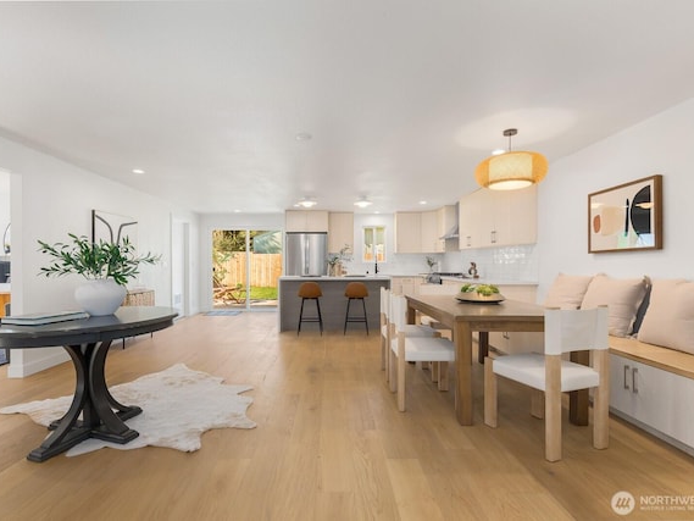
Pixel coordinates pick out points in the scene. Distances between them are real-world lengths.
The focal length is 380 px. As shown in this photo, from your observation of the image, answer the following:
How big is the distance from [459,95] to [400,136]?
89 centimetres

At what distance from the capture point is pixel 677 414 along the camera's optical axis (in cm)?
228

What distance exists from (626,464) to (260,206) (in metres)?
6.85

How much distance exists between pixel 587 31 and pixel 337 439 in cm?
271

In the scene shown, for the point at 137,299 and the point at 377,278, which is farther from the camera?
the point at 377,278

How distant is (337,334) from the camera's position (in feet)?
19.7

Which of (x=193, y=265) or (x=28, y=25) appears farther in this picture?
(x=193, y=265)

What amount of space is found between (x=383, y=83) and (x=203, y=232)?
7331 millimetres

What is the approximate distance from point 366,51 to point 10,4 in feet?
5.67

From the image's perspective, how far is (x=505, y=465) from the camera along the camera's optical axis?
2.13m

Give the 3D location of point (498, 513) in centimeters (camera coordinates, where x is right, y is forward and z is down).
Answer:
(68, 172, 113)

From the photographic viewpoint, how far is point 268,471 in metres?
2.04

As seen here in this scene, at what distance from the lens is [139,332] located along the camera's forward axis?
2319mm

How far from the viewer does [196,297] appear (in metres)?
8.66

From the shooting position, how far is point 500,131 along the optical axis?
11.2 ft

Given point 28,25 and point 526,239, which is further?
point 526,239

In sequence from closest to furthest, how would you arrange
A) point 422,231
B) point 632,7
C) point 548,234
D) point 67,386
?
point 632,7 < point 67,386 < point 548,234 < point 422,231

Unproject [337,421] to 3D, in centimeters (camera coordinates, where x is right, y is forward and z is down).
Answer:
(-7, 270, 115)

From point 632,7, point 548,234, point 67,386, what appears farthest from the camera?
point 548,234

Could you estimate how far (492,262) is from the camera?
250 inches

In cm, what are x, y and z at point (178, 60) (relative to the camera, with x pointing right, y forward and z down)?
(-99, 219, -118)

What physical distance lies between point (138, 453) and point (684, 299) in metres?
3.64

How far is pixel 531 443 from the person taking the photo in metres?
2.40
